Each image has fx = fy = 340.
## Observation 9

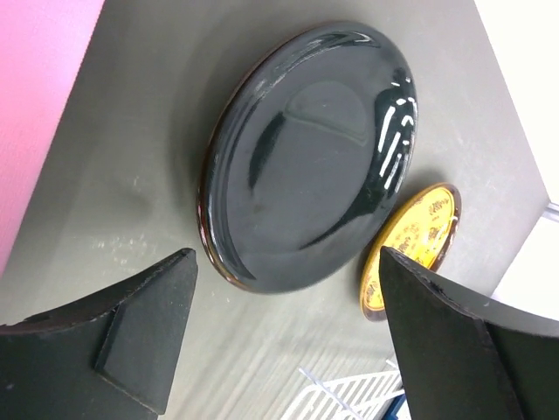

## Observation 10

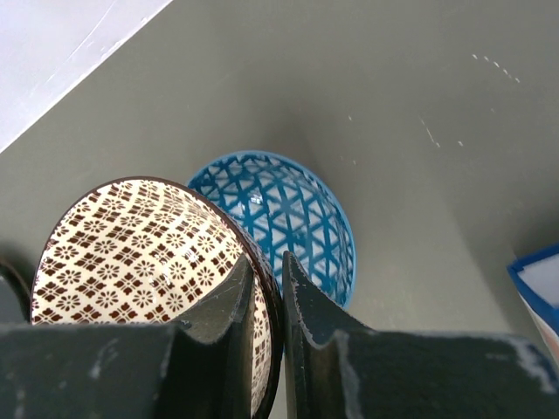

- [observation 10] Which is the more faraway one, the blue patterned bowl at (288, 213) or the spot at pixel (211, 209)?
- The blue patterned bowl at (288, 213).
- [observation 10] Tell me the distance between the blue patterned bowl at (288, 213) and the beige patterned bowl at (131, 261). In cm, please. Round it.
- About 10 centimeters.
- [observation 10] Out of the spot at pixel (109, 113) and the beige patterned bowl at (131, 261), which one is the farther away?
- The spot at pixel (109, 113).
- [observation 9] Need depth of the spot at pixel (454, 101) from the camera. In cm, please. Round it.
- About 28 centimeters.
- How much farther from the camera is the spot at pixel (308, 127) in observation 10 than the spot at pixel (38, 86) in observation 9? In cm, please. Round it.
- 16 centimeters.
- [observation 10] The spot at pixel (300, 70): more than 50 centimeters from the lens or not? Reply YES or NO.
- NO.
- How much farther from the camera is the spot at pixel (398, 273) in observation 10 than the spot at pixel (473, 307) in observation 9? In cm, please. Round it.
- 14 centimeters.
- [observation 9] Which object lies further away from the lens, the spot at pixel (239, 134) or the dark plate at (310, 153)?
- The dark plate at (310, 153).
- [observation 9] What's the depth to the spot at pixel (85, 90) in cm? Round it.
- About 12 centimeters.
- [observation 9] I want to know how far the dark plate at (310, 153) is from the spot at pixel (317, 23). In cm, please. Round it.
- About 7 centimeters.
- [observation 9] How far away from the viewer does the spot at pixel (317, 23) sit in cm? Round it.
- About 17 centimeters.
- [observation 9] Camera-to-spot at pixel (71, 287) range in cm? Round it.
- About 15 centimeters.
